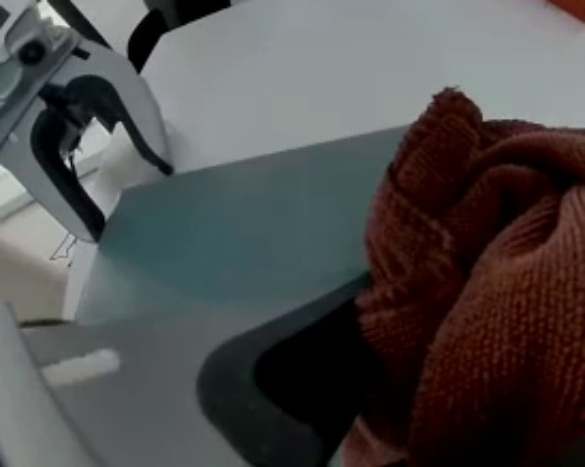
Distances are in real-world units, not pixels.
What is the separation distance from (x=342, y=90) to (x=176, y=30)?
343mm

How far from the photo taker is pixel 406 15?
243mm

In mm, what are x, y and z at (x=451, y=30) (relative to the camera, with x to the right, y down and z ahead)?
(121, -165, 207)

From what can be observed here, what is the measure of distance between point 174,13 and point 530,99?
1001mm

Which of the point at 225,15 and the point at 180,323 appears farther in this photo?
the point at 225,15

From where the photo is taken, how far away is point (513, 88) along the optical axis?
0.156 m

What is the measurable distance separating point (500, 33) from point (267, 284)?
0.807 feet

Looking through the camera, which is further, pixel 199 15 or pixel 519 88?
pixel 199 15

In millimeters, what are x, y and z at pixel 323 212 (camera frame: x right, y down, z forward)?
(15, -10, 170)

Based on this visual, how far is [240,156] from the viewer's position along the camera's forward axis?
22.6cm

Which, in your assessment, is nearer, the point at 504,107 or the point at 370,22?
the point at 504,107

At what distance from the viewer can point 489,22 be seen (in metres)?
0.194

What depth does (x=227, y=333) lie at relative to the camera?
0.162 m

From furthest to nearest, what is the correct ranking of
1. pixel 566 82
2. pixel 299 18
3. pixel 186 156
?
pixel 299 18 → pixel 186 156 → pixel 566 82

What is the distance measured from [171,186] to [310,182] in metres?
0.104

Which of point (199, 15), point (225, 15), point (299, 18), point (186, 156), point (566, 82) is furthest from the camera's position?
point (199, 15)

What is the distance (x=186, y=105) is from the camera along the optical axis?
295 mm

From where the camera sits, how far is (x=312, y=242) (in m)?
0.164

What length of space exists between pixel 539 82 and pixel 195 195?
0.774 ft

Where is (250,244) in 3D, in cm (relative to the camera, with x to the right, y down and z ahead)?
(-2.1, 0.5, 18.0)

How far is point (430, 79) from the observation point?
0.623 ft

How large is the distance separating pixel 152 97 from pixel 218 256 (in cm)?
14.0

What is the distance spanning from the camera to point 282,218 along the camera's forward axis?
0.179 m
